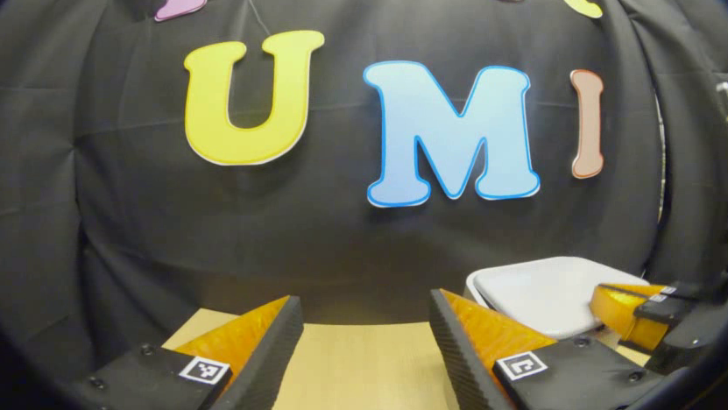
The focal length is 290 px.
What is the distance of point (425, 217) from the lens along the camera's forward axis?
22.54 inches

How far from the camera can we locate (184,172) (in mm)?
564

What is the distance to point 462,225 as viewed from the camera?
1.878ft

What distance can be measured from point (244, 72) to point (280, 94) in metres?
0.139

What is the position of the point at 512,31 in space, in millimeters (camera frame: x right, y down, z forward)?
(384, -480, 493)

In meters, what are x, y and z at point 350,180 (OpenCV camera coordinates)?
(-0.027, -0.055, 0.557)

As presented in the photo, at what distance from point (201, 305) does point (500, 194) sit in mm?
829

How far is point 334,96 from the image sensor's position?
0.536 meters

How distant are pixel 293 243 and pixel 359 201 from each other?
0.181 meters

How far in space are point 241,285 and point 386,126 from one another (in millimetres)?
545

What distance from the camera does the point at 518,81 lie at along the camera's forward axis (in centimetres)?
49.0

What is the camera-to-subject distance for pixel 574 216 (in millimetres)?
549

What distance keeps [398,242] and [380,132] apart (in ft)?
0.861

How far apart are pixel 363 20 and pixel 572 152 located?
62.5cm

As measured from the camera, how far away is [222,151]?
54.9cm

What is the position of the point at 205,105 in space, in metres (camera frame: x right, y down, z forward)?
(-0.379, -0.254, 0.541)

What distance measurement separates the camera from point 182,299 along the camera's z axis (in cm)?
64.5

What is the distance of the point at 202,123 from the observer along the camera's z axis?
1.785ft
